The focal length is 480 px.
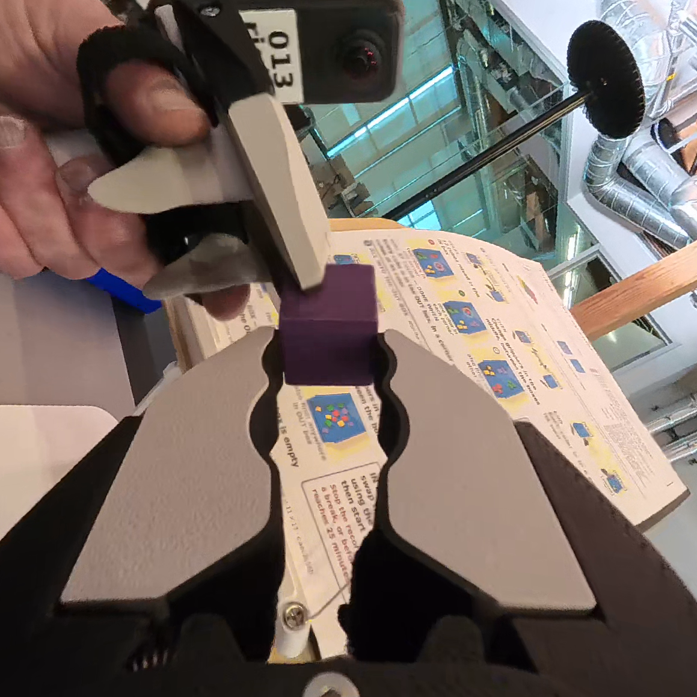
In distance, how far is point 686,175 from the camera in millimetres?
3154

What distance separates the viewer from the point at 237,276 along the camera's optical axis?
0.176m

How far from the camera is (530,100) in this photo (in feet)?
15.284

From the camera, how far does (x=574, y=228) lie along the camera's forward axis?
170.46 inches

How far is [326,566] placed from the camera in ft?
0.795

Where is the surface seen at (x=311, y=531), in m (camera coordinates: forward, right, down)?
(0.249, -0.020, 0.096)

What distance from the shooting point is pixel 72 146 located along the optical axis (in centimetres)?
16.6

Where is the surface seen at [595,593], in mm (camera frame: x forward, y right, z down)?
(64, 33, 33)

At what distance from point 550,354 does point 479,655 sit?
1.342ft

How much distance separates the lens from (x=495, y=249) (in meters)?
0.503

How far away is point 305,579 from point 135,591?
19.1 cm

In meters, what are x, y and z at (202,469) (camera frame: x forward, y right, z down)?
(0.081, -0.025, 0.021)

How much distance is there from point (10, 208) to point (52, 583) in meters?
0.148

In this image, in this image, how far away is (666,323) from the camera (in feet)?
12.022

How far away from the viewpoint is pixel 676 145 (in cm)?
345.3

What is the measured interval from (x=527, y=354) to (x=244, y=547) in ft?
1.224

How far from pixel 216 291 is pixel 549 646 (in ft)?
0.499
